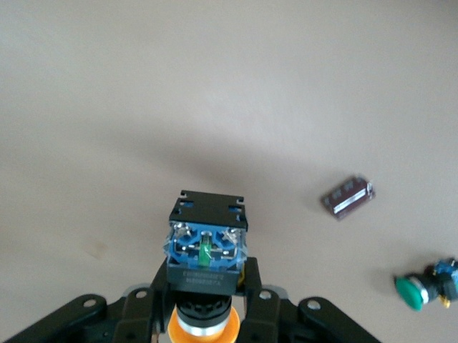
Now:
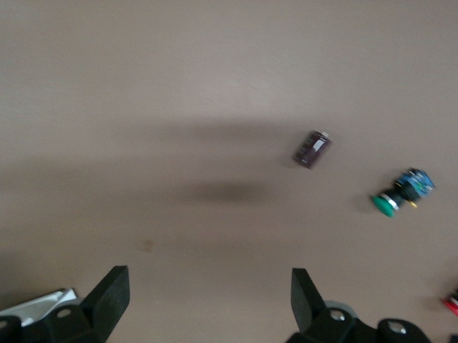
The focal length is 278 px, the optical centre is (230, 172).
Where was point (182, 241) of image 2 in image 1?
[147, 258]
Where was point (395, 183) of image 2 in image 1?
[429, 269]
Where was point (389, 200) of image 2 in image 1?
[421, 289]
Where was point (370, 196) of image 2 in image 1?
[394, 276]
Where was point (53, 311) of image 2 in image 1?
on the gripper
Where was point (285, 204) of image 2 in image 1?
[292, 252]
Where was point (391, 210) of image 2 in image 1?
[419, 301]
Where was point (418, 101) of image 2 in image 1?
out of view
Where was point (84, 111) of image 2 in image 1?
[81, 53]
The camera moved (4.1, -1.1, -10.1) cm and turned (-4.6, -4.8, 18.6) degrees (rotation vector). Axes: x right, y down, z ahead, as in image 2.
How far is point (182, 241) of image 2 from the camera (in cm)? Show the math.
Same point in image 1: (147, 258)
Lens distortion: small
Corrected for the turn = (147, 258) rotated by (4.6, 4.8, -18.6) degrees = (200, 250)
Shift in x = 200 - 182 = 18 px
Pixels from centre = 200 - 230 = -30 px
Depth = (focal length * move right - pixels from centre * move ahead) / shift = (278 * 4.1 - (-30) * (-10.1)) / 18 = (1139.8 - 303) / 18 = 836.8 / 18 = 46.5 cm
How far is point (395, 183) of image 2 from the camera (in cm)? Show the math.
Same point in image 1: (429, 269)
Lens distortion: small
Corrected for the turn = (429, 269) rotated by (4.6, 4.8, -18.6) degrees = (481, 176)
Shift in x = 481 - 395 = 86 px
Pixels from centre = 481 - 230 = 251 px
Depth = (focal length * move right - pixels from centre * move ahead) / shift = (278 * 4.1 - 251 * (-10.1)) / 86 = (1139.8 - (-2535.1)) / 86 = 3674.9 / 86 = 42.7 cm
